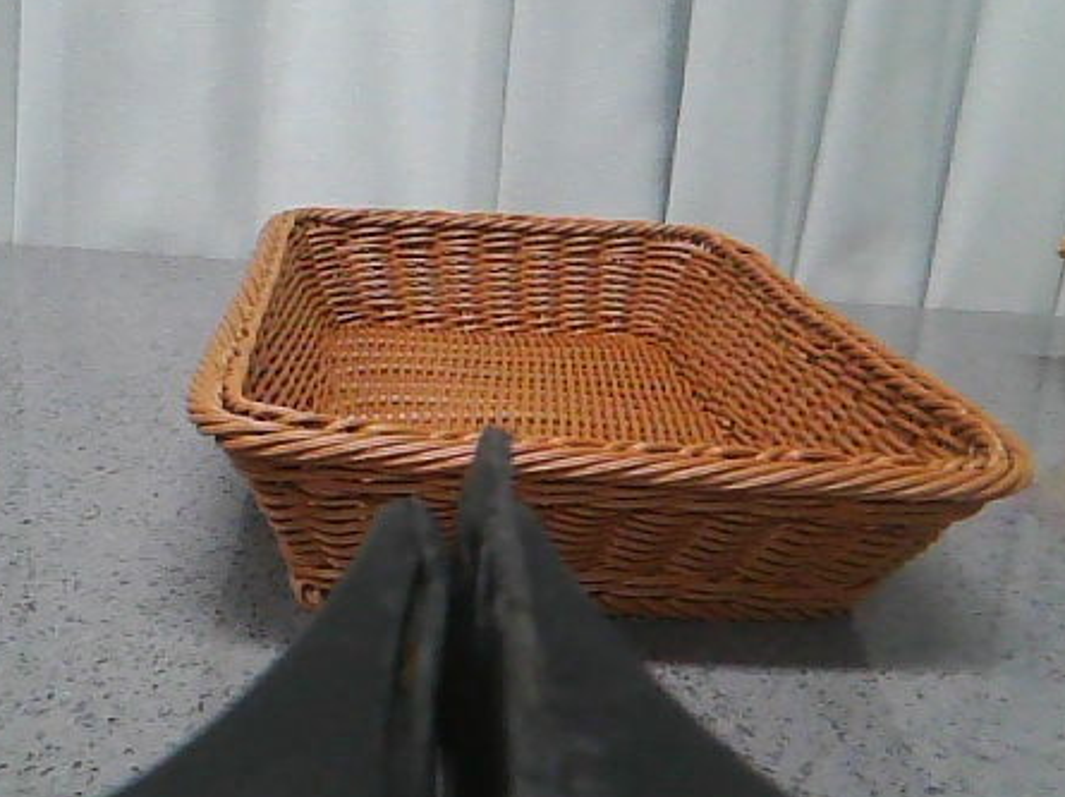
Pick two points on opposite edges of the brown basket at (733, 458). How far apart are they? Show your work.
True size ≈ 23.8 cm
Edge pixels: (190, 402), (1003, 431)
Size in pixels = √((1003 − 190)² + (431 − 402)²) = 814 px
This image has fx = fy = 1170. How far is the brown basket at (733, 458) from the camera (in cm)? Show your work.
Distance from the camera = focal length × true size ÷ size in pixels = 1170 × 23.8 ÷ 814 = 34.2 cm
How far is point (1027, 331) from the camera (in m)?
0.773
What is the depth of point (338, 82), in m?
0.763
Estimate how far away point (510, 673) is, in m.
0.085
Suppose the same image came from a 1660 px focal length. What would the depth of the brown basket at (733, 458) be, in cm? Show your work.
Distance from the camera = focal length × true size ÷ size in pixels = 1660 × 23.8 ÷ 814 = 48.5 cm
